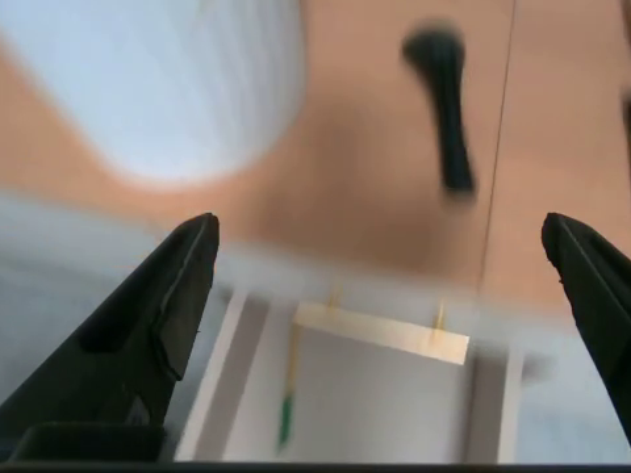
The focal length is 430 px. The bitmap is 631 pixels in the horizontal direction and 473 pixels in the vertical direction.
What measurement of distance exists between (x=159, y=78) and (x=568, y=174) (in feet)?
0.776

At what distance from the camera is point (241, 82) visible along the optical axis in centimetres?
23.9

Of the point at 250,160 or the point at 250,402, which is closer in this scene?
the point at 250,160

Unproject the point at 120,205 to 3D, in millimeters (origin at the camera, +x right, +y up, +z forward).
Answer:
(-116, 19, 265)

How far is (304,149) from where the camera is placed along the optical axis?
10.81 inches

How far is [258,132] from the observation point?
27.1cm

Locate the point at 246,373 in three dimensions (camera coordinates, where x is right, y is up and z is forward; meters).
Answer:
(-0.095, -0.191, 0.605)

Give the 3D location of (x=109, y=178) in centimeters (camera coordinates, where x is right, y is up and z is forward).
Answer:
(-12.7, 3.6, 27.5)

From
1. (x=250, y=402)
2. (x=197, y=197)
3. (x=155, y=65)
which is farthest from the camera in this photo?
(x=250, y=402)

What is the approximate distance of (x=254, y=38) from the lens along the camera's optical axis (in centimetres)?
23.0

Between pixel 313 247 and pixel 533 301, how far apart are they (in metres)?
0.125

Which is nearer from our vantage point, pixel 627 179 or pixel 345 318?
pixel 627 179

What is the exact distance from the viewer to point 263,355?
24.66 inches

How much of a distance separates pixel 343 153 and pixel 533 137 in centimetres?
12.4

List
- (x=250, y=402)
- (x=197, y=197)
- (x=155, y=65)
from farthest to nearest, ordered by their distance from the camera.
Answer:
(x=250, y=402)
(x=197, y=197)
(x=155, y=65)

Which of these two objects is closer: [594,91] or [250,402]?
[594,91]

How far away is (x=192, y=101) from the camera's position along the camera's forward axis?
0.222 meters

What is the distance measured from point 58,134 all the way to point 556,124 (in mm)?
327

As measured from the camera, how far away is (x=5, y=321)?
1075 mm

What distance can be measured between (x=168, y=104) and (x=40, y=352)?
3.428ft

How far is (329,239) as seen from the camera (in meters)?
0.248

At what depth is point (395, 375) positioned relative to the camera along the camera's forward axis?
60.1 centimetres

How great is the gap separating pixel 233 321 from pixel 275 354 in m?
0.138
